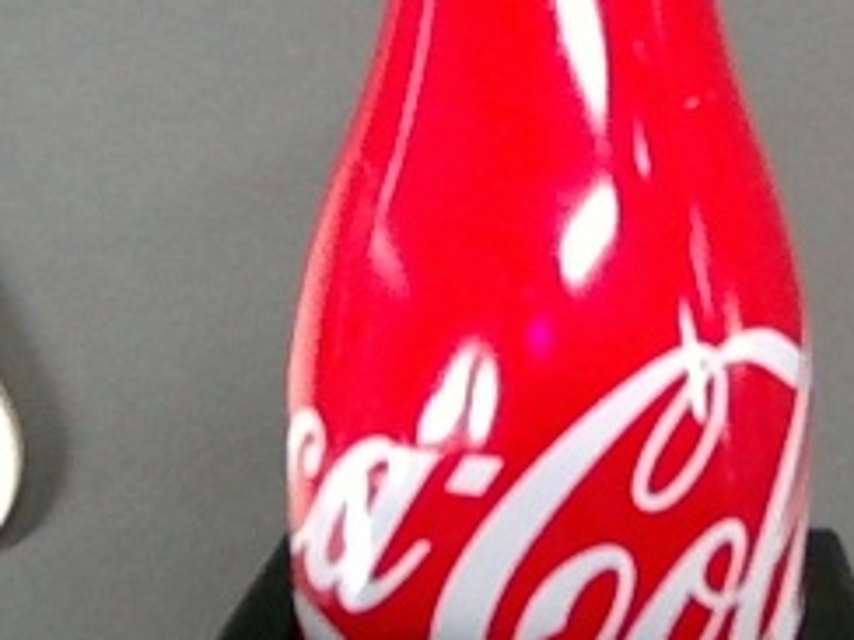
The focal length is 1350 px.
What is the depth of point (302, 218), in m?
0.354
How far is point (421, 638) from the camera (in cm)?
11.3
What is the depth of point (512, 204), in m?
0.112
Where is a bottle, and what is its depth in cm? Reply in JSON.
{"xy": [547, 431], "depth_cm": 10.9}
